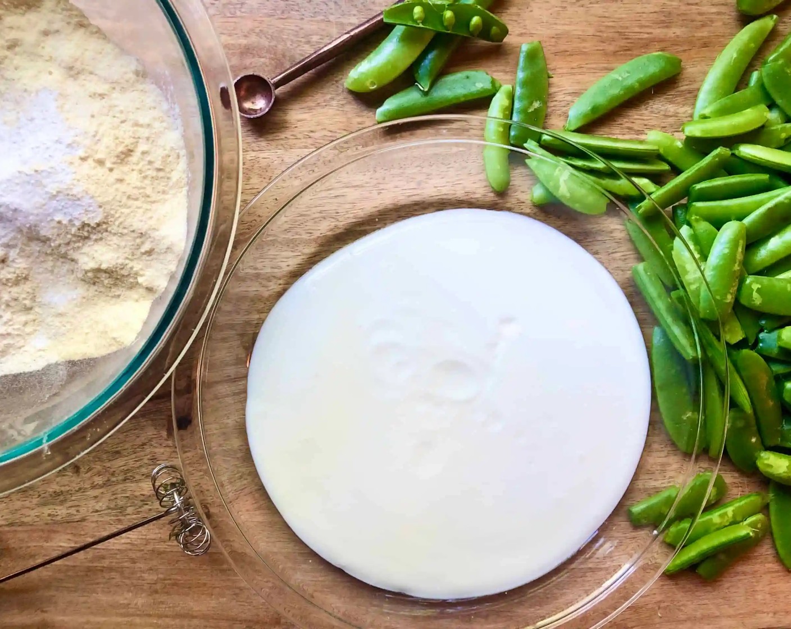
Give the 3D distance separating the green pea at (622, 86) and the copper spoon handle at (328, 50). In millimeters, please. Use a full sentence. The 3D distance between the green pea at (622, 86) and the copper spoon handle at (328, 50) comes to 166 millimetres.
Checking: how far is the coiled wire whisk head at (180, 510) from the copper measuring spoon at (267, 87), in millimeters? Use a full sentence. The coiled wire whisk head at (180, 510) and the copper measuring spoon at (267, 87) sit about 244 millimetres from each other.
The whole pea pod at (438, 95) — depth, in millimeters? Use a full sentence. The picture puts the whole pea pod at (438, 95) at a depth of 483 millimetres.
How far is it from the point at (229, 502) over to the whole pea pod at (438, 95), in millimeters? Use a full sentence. The actual distance between the point at (229, 502) and the whole pea pod at (438, 95) is close to 264 millimetres.
